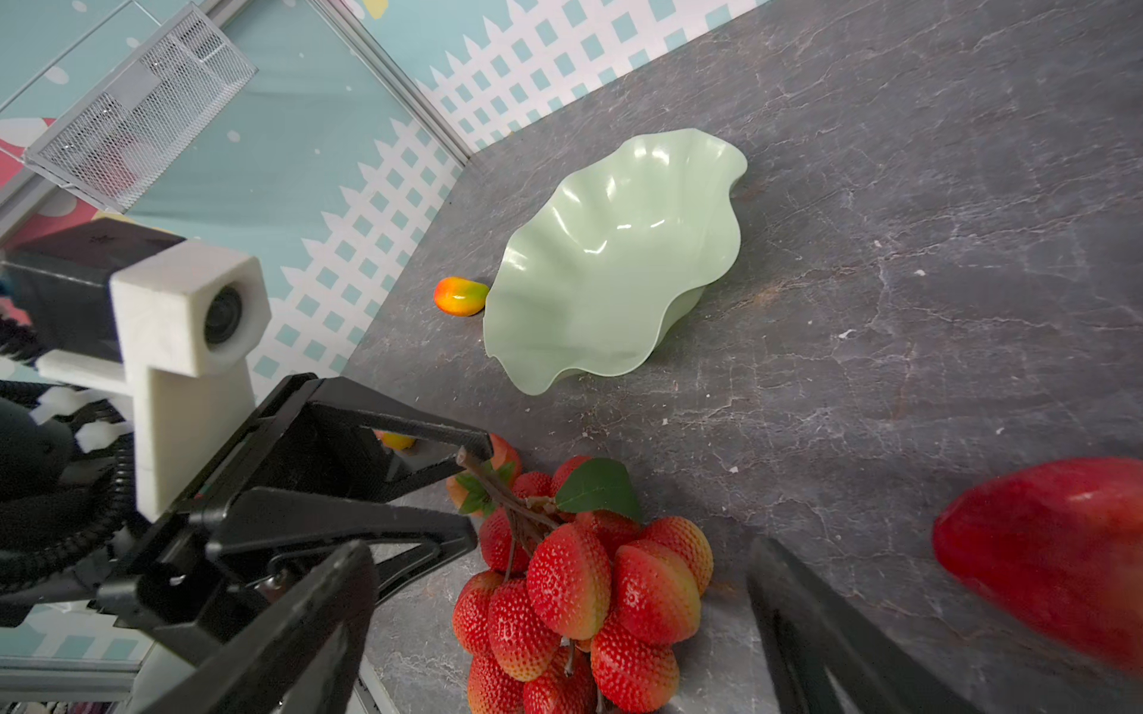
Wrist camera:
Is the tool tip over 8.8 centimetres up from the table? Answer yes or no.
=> Yes.
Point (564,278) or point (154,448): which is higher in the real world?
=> Point (154,448).
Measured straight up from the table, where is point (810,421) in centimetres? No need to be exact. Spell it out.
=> Zero centimetres.
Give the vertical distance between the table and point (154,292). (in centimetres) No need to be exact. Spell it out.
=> Twenty-four centimetres.
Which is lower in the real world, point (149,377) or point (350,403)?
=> Point (350,403).
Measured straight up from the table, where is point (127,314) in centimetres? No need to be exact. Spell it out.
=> Twenty-four centimetres.
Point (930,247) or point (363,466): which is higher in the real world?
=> Point (363,466).
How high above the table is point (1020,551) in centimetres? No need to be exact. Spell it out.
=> Four centimetres.
